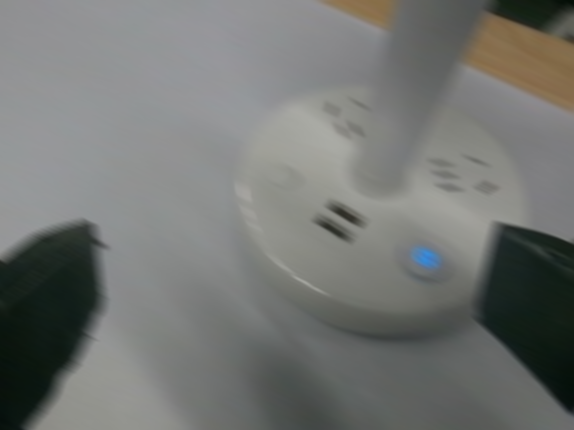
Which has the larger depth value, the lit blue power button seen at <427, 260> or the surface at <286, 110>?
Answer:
the surface at <286, 110>
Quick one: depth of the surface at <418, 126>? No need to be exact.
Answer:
approx. 13 cm
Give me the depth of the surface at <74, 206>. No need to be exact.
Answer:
approx. 19 cm
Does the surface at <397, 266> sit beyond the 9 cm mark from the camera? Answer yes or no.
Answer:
yes
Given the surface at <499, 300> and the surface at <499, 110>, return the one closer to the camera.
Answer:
the surface at <499, 300>
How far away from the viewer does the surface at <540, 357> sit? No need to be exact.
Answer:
approx. 8 cm
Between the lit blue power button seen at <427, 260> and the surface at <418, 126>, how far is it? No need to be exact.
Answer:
approx. 5 cm
